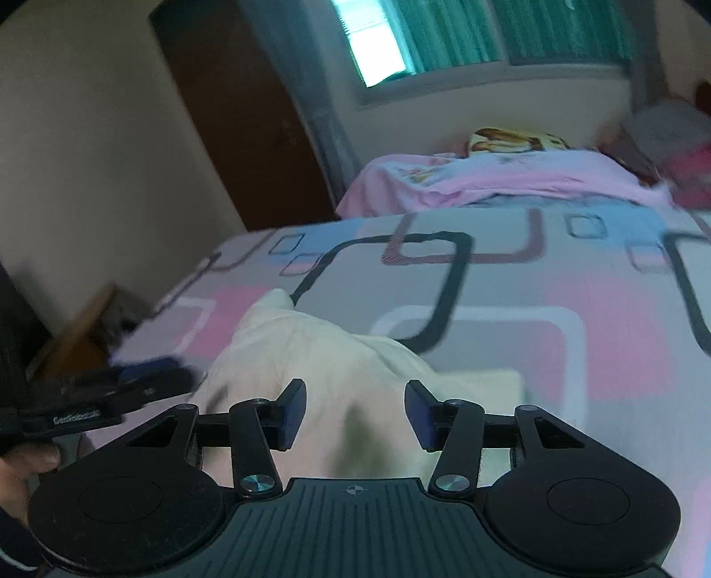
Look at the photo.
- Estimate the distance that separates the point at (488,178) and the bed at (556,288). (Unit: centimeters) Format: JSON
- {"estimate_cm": 43.9}
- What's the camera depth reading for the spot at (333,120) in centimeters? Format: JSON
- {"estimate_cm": 161.9}
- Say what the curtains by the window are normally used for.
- Blocking light and giving privacy.
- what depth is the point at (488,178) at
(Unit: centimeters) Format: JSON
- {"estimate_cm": 70.0}
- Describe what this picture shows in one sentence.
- A black gripper is held in front of a crumpled cream cloth item on a bed with a patterned sheet, in a room with a brown door and a curtained window.
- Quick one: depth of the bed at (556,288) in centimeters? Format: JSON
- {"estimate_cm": 37.1}
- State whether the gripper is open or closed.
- The gripper is open.
